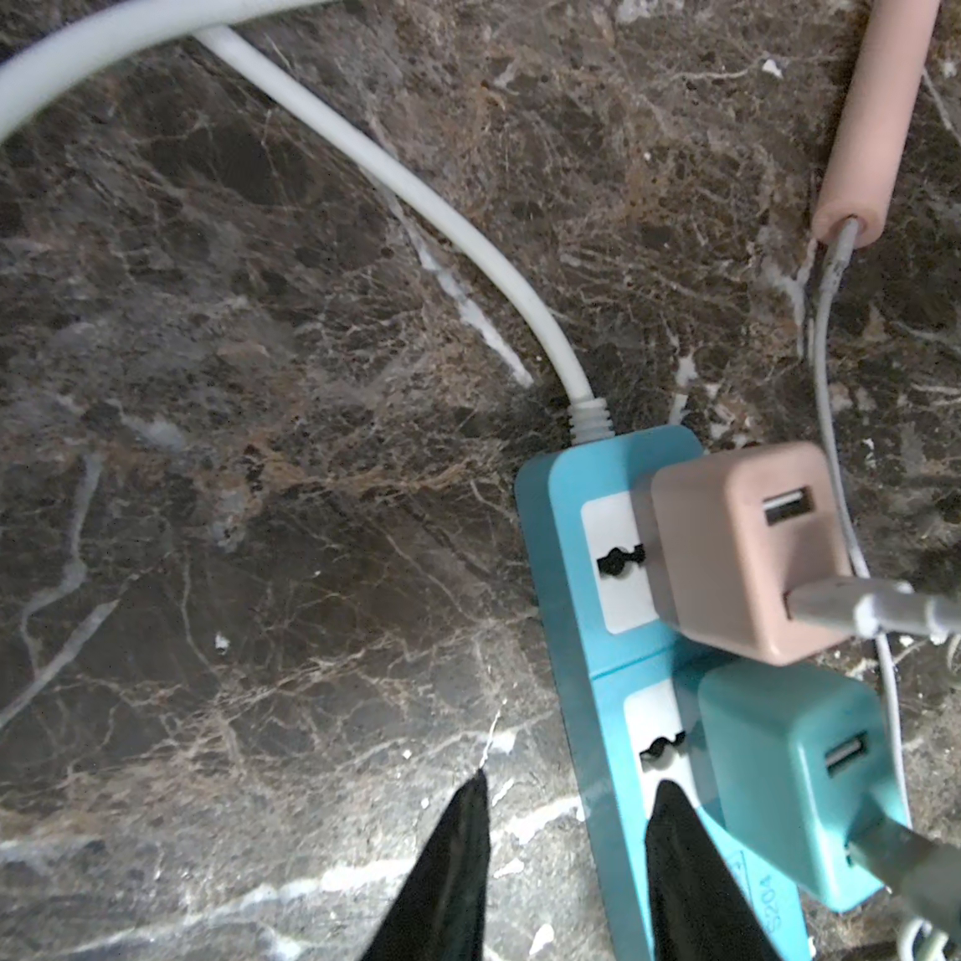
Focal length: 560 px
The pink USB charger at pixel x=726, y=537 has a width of 4.7 cm.
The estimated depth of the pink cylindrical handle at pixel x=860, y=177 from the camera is 20.5 cm.
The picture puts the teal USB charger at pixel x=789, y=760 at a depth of 11.4 cm.
